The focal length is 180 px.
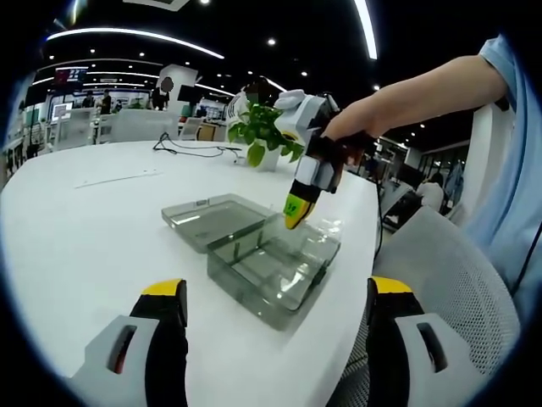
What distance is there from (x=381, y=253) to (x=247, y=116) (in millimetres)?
715

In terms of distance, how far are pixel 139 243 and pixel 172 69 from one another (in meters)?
6.124

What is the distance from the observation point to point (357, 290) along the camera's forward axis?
23.8cm

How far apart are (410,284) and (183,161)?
30.01 inches

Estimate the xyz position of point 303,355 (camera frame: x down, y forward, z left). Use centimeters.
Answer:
(15.5, 13.0, -2.9)

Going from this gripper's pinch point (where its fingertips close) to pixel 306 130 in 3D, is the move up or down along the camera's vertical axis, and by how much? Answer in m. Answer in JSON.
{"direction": "up", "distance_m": 0.156}

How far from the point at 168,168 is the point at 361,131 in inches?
22.07

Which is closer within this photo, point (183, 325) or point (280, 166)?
point (183, 325)

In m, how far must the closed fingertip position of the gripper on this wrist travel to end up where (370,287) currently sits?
0.061

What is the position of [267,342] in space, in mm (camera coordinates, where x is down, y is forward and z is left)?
(140, 138, 8)

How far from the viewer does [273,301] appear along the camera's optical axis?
0.146m

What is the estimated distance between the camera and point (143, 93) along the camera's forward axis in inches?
148.26

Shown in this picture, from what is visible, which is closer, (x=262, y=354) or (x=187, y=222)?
(x=262, y=354)

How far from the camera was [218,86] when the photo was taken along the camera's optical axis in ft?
15.387

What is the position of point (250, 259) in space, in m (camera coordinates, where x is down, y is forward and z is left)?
(0.083, 0.254, 0.037)

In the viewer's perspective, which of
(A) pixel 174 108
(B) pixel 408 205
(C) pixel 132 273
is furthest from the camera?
(A) pixel 174 108

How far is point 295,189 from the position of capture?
0.225 meters

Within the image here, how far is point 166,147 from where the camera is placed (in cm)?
77.6

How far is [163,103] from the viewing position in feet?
9.492

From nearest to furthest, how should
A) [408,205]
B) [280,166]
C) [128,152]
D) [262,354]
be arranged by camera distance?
[262,354] → [128,152] → [280,166] → [408,205]

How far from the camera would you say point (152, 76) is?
367.9cm

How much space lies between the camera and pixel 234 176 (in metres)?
0.597

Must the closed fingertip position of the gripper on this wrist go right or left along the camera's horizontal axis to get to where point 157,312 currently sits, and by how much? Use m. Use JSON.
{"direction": "left", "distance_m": 0.061}

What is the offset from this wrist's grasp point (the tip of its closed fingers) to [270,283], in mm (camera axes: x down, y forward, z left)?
(49, 104, 10)

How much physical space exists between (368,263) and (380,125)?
264 mm

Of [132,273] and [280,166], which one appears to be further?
[280,166]

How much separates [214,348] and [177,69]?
6.274m
